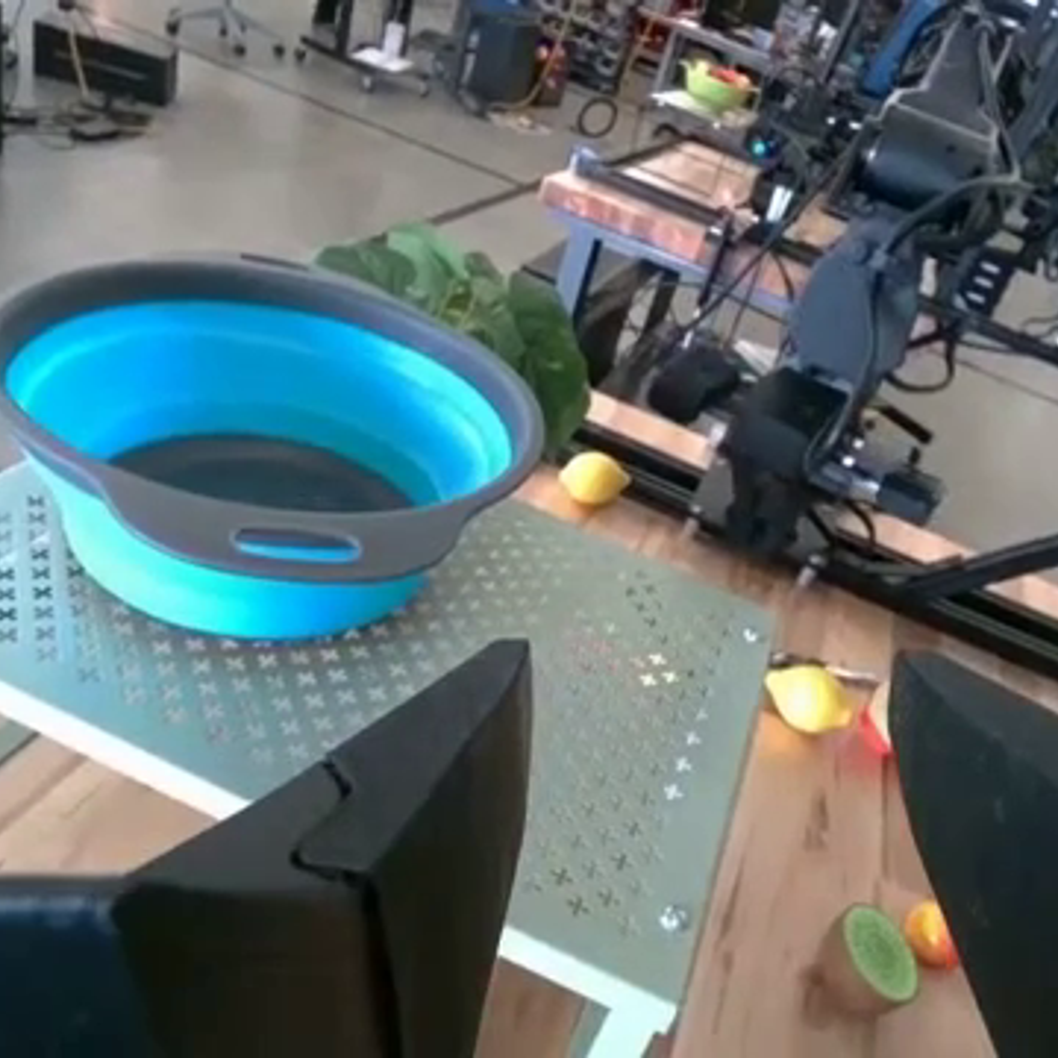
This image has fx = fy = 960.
The camera sees the blue bowl at a depth of 432 mm.
The estimated width of the blue bowl is 168 mm.
The distance between the lens and the yellow fruit at <815, 709> is 625 mm.
